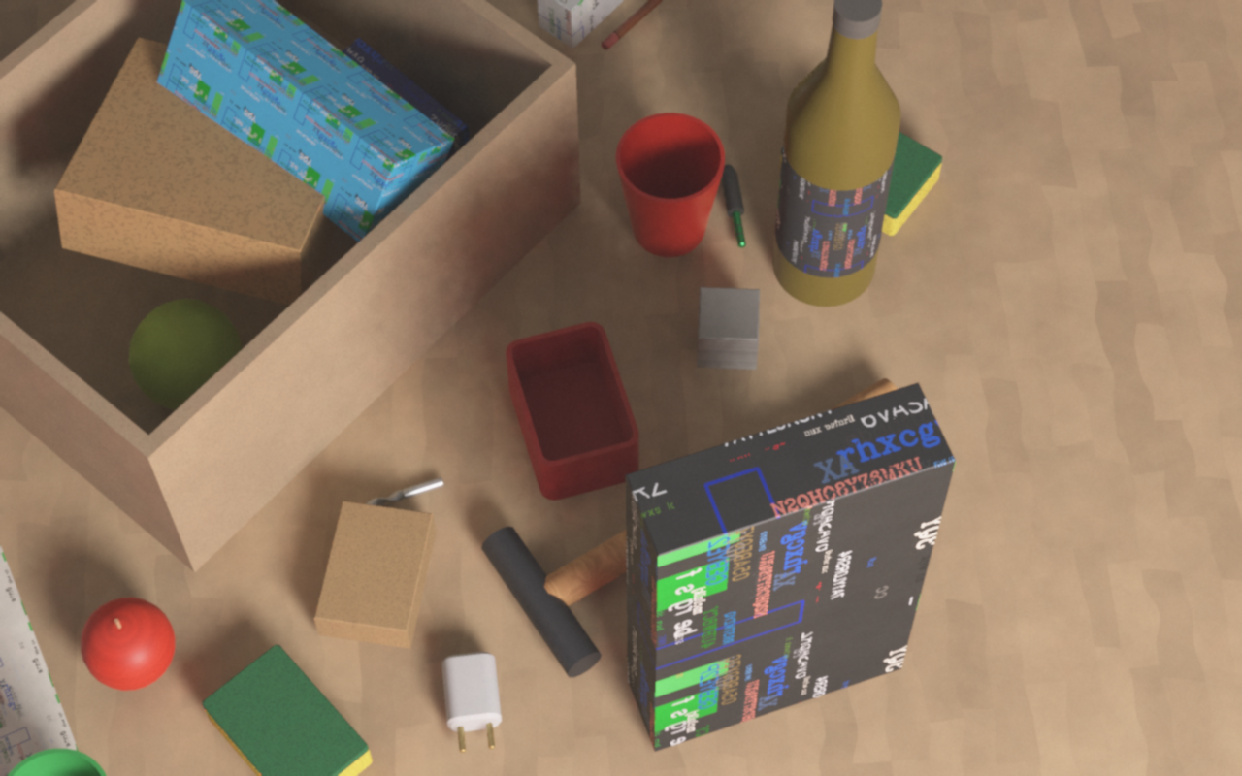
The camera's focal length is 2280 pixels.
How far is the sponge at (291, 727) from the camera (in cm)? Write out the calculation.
Real size ≈ 6.5 cm
Opposite edges: (248, 764), (326, 698)
Size in pixels = √((326 - 248)² + (764 - 698)²) = 102 px
Distance from the camera = focal length · real size / size in pixels = 2280 · 6.5 / 102 = 145.3 cm
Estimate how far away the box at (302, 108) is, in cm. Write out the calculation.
Real size ≈ 20.2 cm
Opposite edges: (179, 11), (410, 193)
Size in pixels = √((410 - 179)² + (193 - 11)²) = 294 px
Distance from the camera = focal length · real size / size in pixels = 2280 · 20.2 / 294 = 156.7 cm
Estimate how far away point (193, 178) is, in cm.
152.6
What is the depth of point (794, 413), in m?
1.62
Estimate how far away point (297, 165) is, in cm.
153.2
